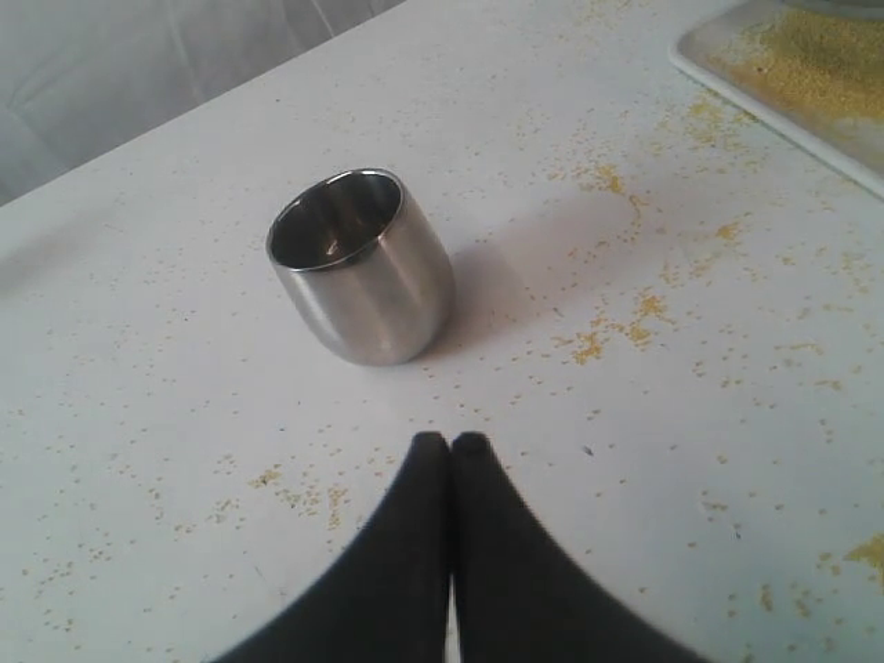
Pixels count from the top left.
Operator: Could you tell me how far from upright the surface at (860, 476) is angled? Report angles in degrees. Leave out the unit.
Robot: 90
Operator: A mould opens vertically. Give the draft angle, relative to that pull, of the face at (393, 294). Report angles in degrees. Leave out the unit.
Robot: 2
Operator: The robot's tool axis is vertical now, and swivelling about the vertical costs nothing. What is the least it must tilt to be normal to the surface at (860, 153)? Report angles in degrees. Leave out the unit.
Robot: 6
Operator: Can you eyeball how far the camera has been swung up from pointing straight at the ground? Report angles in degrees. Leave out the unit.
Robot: 47
